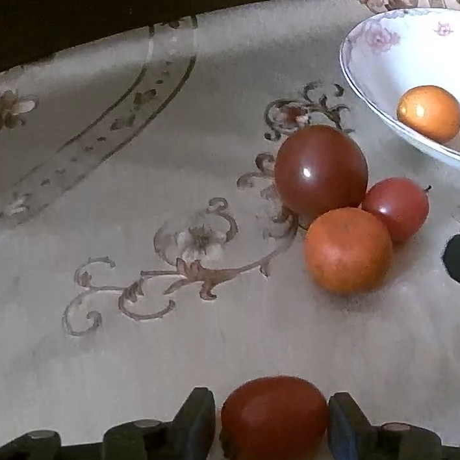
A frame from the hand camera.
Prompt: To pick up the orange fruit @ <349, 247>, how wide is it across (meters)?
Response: I'd say 0.033 meters.

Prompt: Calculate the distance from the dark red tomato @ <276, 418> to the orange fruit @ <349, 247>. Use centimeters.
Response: Looks like 6.9 centimeters.

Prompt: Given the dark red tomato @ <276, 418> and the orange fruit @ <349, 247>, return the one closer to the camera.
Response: The dark red tomato is closer to the camera.

